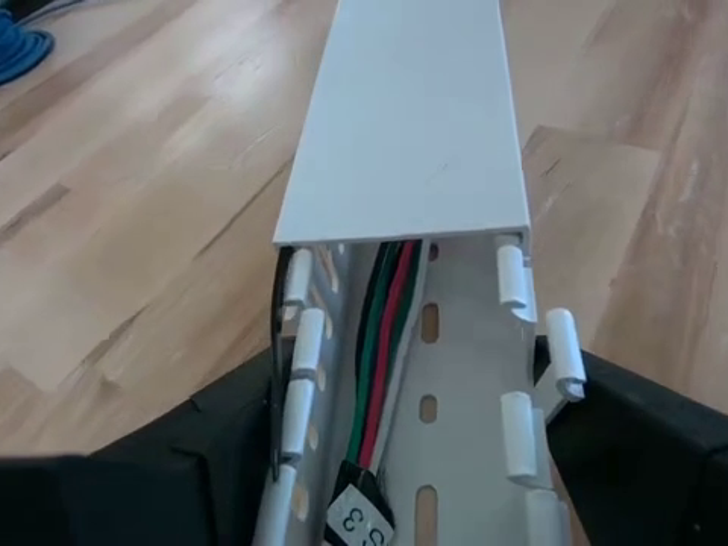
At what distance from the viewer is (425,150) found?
0.105 m

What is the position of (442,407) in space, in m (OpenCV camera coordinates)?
(0.019, 0.033, 0.120)

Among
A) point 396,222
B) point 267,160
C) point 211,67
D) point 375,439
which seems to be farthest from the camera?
point 211,67

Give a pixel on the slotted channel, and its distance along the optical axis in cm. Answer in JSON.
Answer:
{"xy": [460, 440], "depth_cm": 11.5}

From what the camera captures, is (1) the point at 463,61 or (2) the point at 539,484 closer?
(2) the point at 539,484

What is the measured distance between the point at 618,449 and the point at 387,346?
0.211 ft

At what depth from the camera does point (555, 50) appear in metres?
0.208

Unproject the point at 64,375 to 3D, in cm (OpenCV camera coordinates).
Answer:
(-9.1, 3.1, 15.2)

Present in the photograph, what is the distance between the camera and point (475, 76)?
118 mm

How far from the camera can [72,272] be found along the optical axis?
17.9 centimetres

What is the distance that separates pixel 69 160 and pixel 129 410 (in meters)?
0.141

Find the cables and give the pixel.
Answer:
(384, 342)

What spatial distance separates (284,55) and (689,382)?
0.732 ft

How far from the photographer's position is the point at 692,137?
16.4 centimetres

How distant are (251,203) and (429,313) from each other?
85mm

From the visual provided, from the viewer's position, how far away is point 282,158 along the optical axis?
0.197 m

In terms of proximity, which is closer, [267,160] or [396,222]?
[396,222]

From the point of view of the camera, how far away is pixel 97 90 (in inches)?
10.27

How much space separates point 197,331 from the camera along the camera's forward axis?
152mm
